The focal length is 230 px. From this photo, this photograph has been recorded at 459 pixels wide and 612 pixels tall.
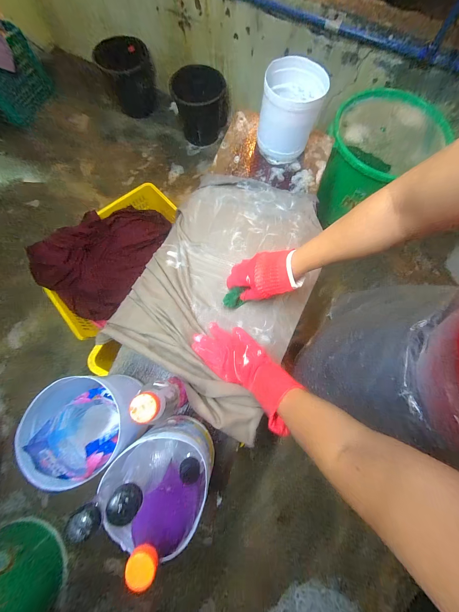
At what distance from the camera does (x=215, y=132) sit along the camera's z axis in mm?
1466

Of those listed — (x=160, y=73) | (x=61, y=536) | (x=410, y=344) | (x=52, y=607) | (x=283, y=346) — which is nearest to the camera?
(x=410, y=344)

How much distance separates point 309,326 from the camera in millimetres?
1264

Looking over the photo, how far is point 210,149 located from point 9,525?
2.109 metres

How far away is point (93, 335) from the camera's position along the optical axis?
931mm

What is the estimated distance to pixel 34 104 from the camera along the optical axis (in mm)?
1443

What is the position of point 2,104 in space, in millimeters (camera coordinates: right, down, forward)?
(-1358, -1202, 1388)

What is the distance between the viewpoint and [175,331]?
0.544 m

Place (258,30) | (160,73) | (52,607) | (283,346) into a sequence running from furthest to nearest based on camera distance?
(160,73) > (258,30) > (52,607) > (283,346)

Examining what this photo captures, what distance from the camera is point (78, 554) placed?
38.09 inches

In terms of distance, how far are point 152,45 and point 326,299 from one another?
1.770 m

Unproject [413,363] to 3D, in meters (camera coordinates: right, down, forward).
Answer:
(0.310, 0.097, 0.391)

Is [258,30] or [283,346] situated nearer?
[283,346]

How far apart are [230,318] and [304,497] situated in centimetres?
113.4

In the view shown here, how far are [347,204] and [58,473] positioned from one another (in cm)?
124.7

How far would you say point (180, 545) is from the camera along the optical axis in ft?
1.024

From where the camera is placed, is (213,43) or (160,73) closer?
(213,43)

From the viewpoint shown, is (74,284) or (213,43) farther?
(213,43)

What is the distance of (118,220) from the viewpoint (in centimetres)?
104.1

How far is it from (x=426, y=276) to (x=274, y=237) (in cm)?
107.0

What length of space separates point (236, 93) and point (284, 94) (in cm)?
96.2

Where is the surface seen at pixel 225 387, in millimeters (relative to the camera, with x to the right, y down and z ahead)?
(-8, 171, 487)

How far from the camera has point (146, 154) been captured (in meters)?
1.488
